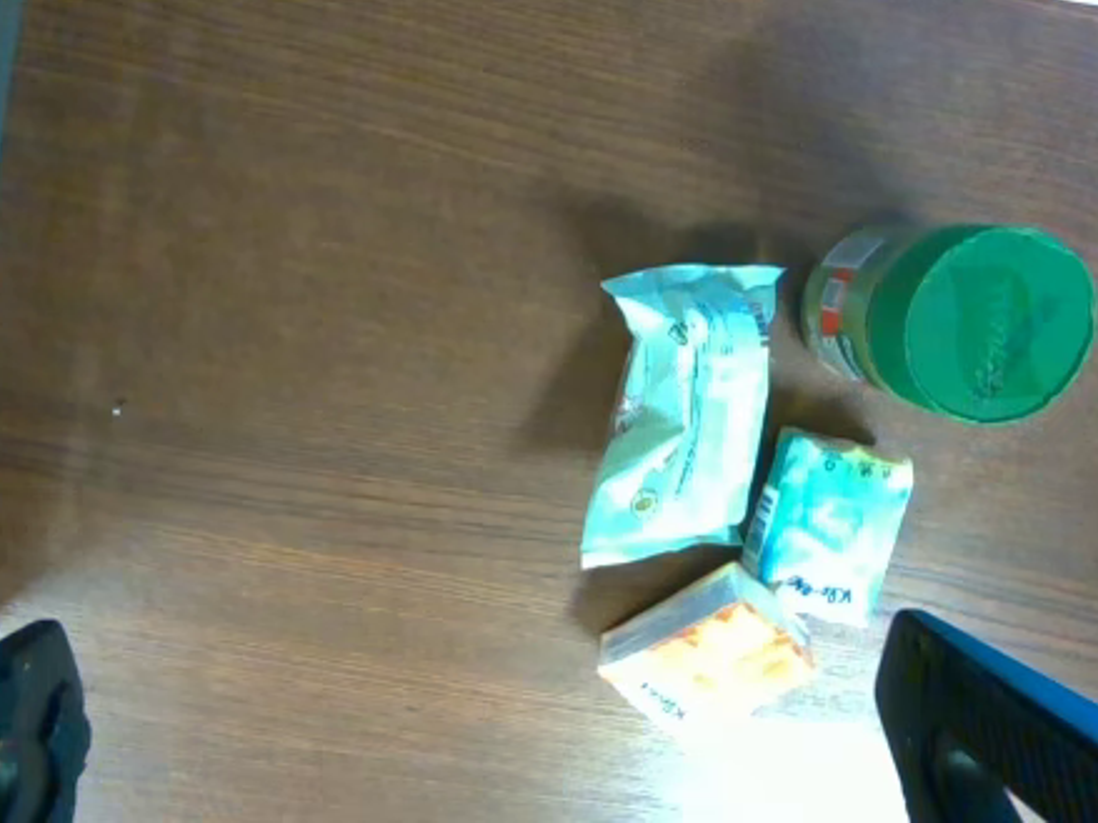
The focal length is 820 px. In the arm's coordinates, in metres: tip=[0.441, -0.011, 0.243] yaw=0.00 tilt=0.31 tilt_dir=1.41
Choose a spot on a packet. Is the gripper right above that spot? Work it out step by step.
Packet: pixel (669, 506)
Where the gripper would land: (454, 366)
Error right in the image: about 0.083 m
Error up in the image: about -0.050 m
Image right, in the arm's axes = (cos(yaw), sin(yaw)) = (cos(0.00), sin(0.00)) = (1.000, 0.000)
Image up, in the arm's axes = (-sin(yaw), cos(yaw)) = (0.000, 1.000)
Move = error right * image right + error up * image up = 0.083 * (1.000, 0.000) + (-0.050) * (0.000, 1.000) = (0.083, -0.050) m
Goal = tip + move = (0.441, -0.011) + (0.083, -0.050) = (0.524, -0.061) m
Length of the move = sqrt(0.083^2 + (-0.050)^2) = 0.097 m
Lined up (within 0.02 m)? 0.097 >= 0.02, so no
